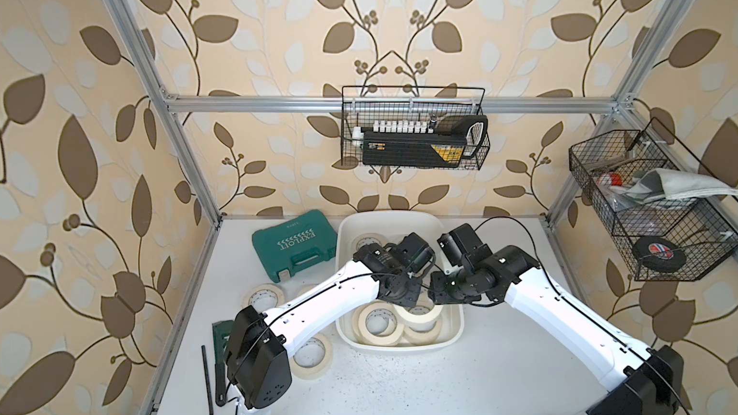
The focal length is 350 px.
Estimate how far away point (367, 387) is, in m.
0.867
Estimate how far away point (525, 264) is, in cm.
55.7
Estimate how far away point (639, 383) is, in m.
0.415
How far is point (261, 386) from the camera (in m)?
0.471
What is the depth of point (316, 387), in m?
0.869
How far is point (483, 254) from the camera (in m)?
0.617
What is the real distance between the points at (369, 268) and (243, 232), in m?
0.770
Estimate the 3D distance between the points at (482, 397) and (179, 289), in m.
0.892
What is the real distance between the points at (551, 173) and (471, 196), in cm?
25.2
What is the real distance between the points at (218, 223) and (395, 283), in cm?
90.2
